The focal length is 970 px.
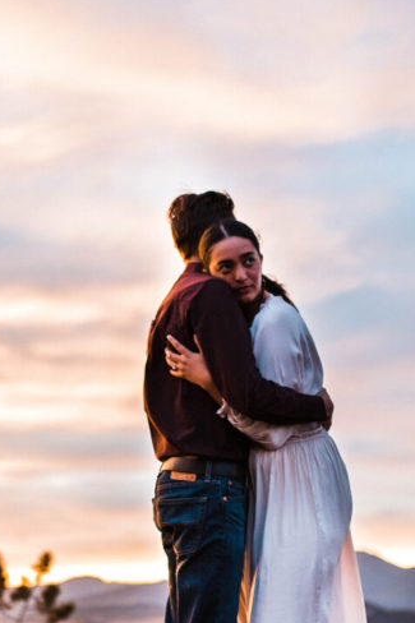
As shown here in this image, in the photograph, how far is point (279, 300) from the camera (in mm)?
4320

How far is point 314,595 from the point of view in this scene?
4175mm

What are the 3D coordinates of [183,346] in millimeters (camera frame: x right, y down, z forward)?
(-101, 153, 4133)

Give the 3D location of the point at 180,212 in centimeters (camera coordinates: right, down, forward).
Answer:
(-12, -44, 443)

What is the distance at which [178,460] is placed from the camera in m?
4.14

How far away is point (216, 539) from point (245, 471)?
38cm

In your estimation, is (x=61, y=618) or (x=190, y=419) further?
(x=61, y=618)

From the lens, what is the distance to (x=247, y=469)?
428cm

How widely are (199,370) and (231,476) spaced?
1.57ft

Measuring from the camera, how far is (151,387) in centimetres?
437

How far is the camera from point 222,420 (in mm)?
4128

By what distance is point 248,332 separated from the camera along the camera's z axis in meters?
4.03

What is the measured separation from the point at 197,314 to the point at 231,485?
0.74m

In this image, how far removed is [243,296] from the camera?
168 inches

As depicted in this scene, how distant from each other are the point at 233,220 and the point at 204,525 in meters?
1.30

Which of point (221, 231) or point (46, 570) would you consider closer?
point (221, 231)

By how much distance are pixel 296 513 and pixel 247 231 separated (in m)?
1.25

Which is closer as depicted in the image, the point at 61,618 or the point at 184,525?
the point at 184,525

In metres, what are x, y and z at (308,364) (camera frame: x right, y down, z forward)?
(0.44, 0.23, 4.23)

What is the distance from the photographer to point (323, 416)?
4.14 meters

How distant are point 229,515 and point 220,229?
121 cm
